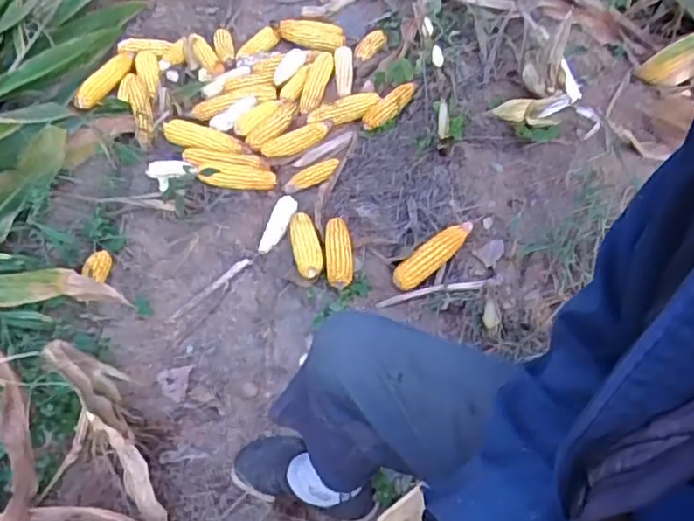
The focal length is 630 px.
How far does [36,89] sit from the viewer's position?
5.563 feet

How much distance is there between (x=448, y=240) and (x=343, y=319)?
0.621m

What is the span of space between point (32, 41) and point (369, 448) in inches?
62.84

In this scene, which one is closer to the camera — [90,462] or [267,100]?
[90,462]

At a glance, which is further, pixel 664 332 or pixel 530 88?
pixel 530 88

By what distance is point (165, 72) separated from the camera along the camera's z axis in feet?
5.912

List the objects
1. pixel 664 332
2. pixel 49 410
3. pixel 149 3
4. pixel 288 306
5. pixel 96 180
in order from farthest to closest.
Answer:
pixel 149 3 → pixel 96 180 → pixel 288 306 → pixel 49 410 → pixel 664 332

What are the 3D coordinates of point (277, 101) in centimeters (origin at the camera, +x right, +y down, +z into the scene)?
(-18.4, -41.9, 165.4)

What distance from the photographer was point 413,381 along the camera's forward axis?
57.6 centimetres

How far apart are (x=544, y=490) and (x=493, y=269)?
0.805 metres

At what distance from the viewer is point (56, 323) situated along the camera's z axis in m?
1.210

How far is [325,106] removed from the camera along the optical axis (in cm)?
161.6

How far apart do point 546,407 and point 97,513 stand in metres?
0.768

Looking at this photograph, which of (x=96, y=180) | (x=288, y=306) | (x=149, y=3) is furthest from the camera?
(x=149, y=3)

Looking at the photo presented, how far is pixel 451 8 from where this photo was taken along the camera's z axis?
5.545 feet

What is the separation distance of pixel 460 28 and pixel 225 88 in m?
0.653

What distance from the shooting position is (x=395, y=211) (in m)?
1.346

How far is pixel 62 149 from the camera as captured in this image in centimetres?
153.4

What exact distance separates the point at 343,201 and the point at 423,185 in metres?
0.180

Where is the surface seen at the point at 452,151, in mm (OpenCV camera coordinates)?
(236, -244, 1402)

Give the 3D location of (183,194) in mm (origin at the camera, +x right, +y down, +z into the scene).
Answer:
(-372, -150, 1421)

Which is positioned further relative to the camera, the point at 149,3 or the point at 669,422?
the point at 149,3

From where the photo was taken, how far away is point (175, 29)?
2016 millimetres
